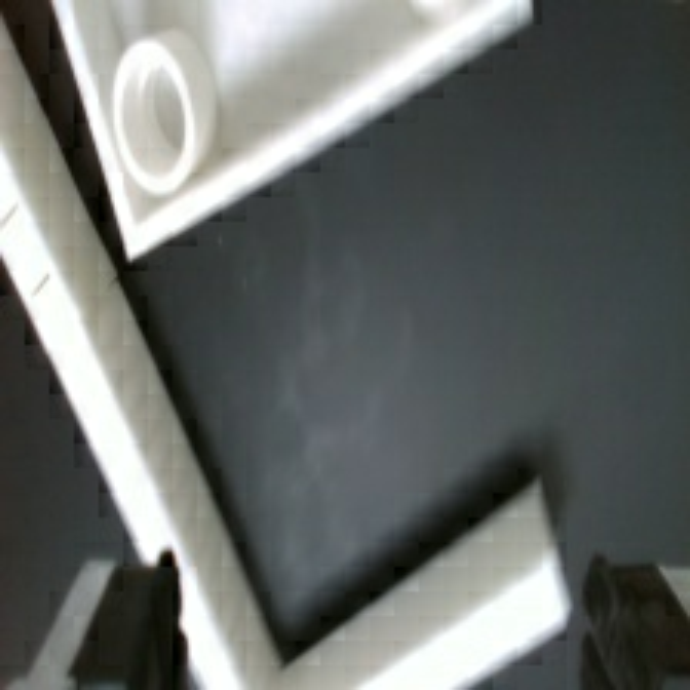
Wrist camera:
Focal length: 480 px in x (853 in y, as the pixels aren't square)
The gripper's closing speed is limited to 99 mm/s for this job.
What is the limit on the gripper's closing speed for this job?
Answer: 99 mm/s
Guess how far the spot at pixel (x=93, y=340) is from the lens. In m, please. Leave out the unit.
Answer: 0.215
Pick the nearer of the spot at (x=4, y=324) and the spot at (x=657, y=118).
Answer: spot at (x=657, y=118)
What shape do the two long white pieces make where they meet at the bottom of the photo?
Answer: They form an L-shaped corner.
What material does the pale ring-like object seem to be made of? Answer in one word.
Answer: Plastic
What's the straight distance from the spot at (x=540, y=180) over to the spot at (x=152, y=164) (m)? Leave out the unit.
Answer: 0.161
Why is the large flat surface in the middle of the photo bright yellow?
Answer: It isn't bright yellow; the surface is dark grey.
